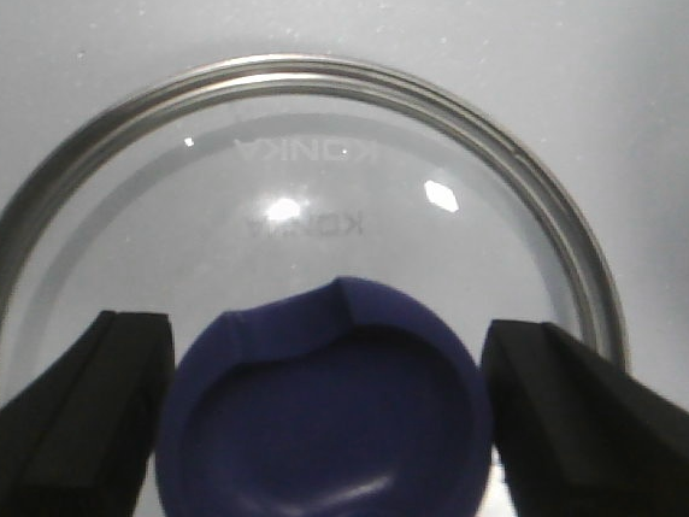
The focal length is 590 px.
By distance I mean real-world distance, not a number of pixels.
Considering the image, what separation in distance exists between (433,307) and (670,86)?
9.5 cm

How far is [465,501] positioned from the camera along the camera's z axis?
0.110m

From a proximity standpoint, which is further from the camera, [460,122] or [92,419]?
[460,122]

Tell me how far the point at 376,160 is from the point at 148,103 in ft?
0.219

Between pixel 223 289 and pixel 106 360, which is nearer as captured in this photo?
pixel 106 360

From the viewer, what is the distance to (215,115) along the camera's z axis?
0.168 meters

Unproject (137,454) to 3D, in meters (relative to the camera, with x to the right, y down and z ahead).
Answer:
(-0.031, 0.029, 0.090)

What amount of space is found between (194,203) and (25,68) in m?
0.060

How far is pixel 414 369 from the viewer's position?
0.111 meters

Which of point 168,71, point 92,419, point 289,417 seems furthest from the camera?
point 168,71

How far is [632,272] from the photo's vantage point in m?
0.177

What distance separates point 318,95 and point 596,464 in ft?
0.399

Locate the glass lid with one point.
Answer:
(305, 187)

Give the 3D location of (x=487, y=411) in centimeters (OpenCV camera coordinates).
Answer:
(2.6, 2.8, 11.0)

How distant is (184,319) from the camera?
171mm

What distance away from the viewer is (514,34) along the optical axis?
0.170 m

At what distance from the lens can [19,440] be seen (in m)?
0.077

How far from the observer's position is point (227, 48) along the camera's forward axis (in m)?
0.166
